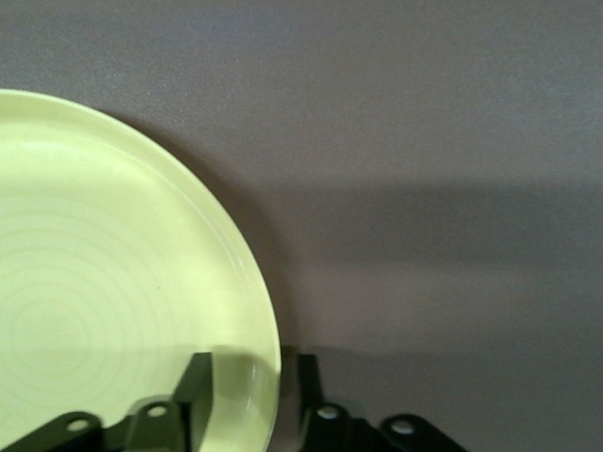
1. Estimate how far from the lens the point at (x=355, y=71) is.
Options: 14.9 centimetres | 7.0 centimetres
14.9 centimetres
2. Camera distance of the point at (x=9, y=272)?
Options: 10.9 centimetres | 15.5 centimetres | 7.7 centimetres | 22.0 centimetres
15.5 centimetres
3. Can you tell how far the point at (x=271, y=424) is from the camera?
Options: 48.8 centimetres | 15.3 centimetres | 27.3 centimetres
15.3 centimetres
